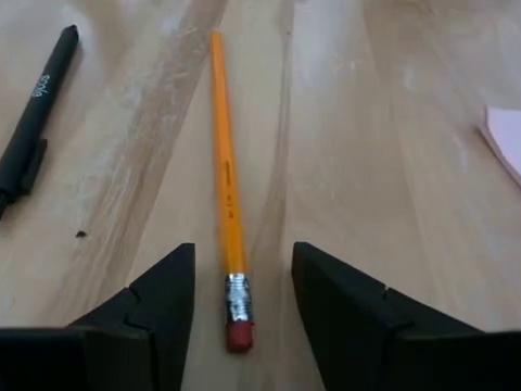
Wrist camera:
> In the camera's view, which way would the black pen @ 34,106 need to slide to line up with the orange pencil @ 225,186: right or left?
Right
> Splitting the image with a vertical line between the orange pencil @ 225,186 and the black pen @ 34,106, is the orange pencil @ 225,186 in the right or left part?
Right
